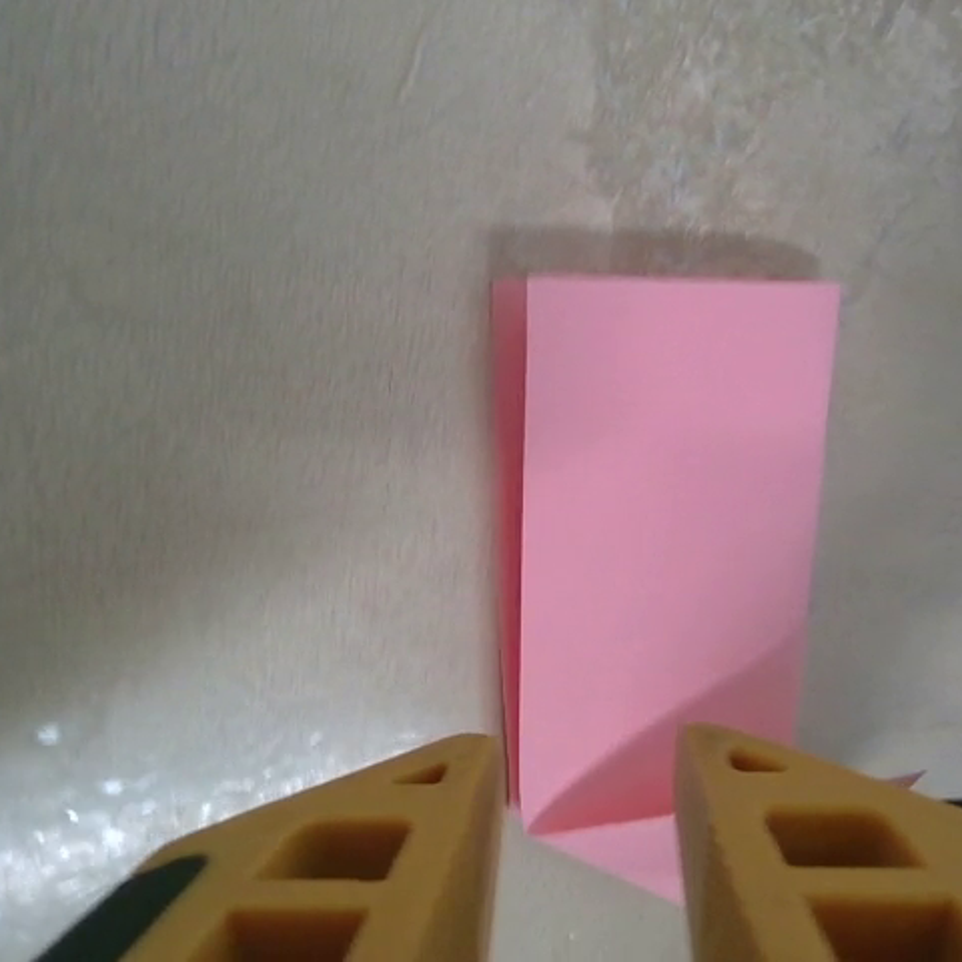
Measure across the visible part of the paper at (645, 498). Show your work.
Physical span ≈ 12.5 cm
Opposite edges: (611, 872), (666, 278)
Span in the image = sqrt((666 - 611)^2 + (872 - 278)^2) = 597 px
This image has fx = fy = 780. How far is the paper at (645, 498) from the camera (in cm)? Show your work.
Depth = focal length * physical span / span in the image = 780 * 12.5 / 597 = 16.3 cm
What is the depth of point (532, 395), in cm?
13.4
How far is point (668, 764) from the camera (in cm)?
17.3
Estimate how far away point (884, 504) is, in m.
0.237
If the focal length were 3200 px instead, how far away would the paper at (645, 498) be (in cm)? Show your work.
Depth = focal length * physical span / span in the image = 3200 * 12.5 / 597 = 67.0 cm
